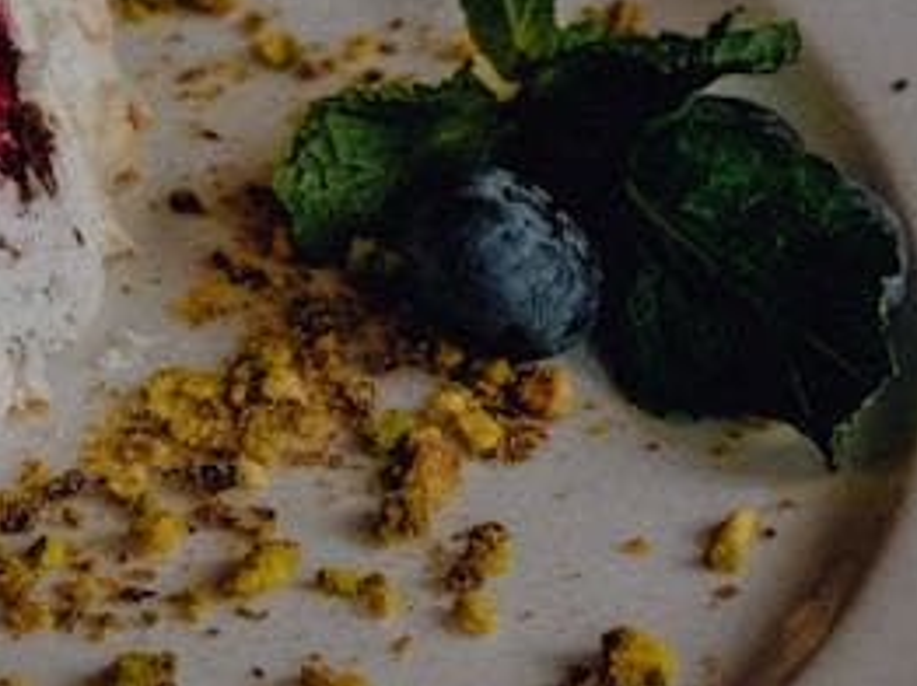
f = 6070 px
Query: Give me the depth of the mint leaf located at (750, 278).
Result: approx. 0.417 m
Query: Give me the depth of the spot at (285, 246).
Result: approx. 0.442 m
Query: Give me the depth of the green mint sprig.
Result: approx. 0.426 m
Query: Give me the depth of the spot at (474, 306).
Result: approx. 0.424 m
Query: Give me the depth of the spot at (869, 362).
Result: approx. 0.413 m
